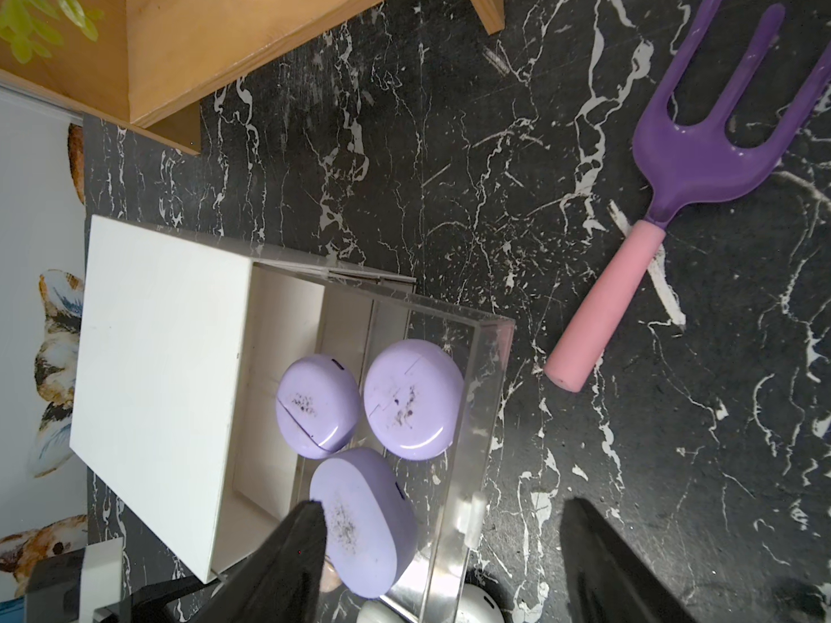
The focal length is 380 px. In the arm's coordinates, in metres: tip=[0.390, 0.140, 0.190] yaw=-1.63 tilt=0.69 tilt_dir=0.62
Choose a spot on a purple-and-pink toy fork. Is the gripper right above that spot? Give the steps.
Purple-and-pink toy fork: pixel (694, 167)
Where the gripper would land: (567, 398)
Offset right in the image ≈ 0.072 m
Offset up in the image ≈ 0.126 m
Image right, in the arm's axes = (cos(yaw), sin(yaw)) = (cos(-1.63), sin(-1.63)) = (-0.059, -0.998)
Image up, in the arm's axes = (-sin(yaw), cos(yaw)) = (0.998, -0.059)
Move = offset right * image right + offset up * image up = 0.072 * (-0.059, -0.998) + 0.126 * (0.998, -0.059) = (0.121, -0.079) m
Goal = tip + move = (0.390, 0.140) + (0.121, -0.079) = (0.511, 0.061) m
Length of the move = sqrt(0.121^2 + (-0.079)^2) = 0.145 m
Lined up (within 0.02 m)? 0.145 >= 0.02, so no
